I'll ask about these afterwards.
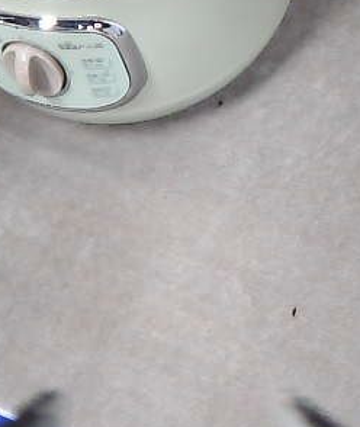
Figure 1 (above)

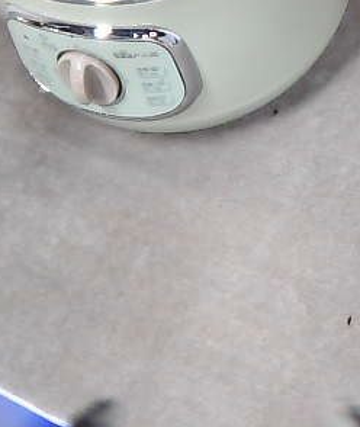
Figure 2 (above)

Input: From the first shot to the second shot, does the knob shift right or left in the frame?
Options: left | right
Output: right
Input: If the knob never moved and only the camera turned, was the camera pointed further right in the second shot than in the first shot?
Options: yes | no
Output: no
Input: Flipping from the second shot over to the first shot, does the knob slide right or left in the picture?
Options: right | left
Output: left
